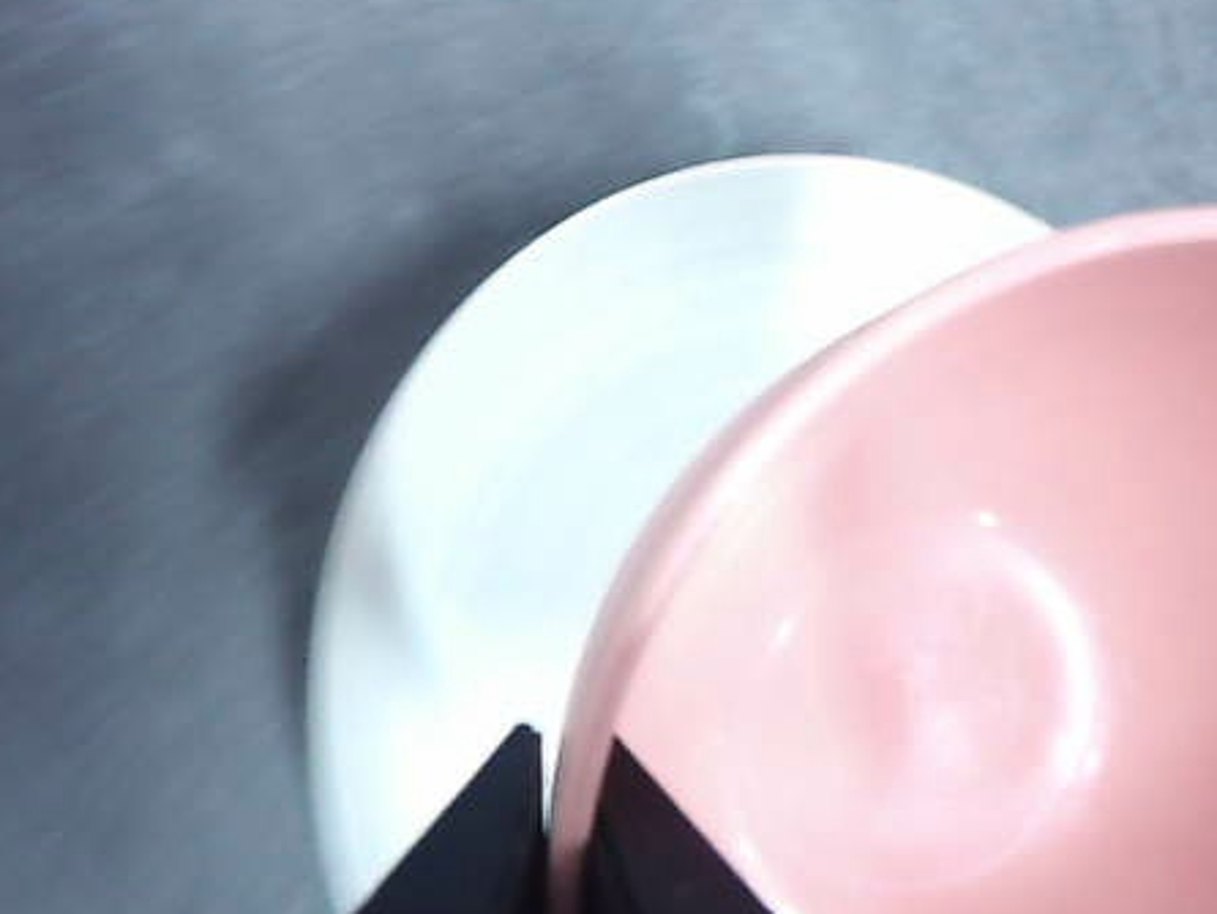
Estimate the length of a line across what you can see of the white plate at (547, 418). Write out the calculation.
Real span ≈ 15.3 cm
Opposite edges: (311, 746), (854, 159)
Span in pixels = √((854 - 311)² + (746 - 159)²) = 800 px
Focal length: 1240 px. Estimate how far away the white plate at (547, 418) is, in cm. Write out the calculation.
Distance = focal length × real span / span in pixels = 1240 × 15.3 / 800 = 23.7 cm
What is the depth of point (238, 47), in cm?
24.6
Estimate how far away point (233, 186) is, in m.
0.24
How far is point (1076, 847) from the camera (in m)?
0.15
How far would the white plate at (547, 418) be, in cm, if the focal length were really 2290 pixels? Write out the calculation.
Distance = focal length × real span / span in pixels = 2290 × 15.3 / 800 = 43.8 cm
